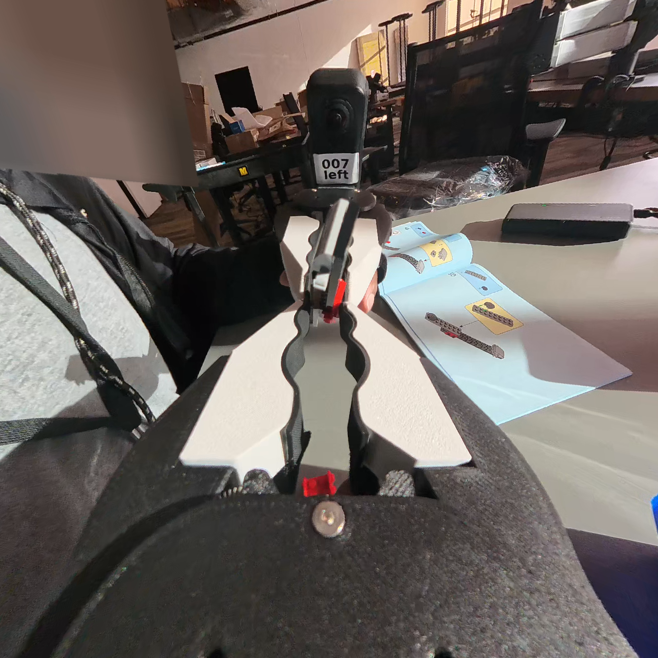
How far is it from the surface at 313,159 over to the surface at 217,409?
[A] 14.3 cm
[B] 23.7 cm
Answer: B
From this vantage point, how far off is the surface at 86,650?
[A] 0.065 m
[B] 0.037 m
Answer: B
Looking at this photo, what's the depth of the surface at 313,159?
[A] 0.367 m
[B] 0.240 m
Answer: B
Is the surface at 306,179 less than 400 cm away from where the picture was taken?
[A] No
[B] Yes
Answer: B
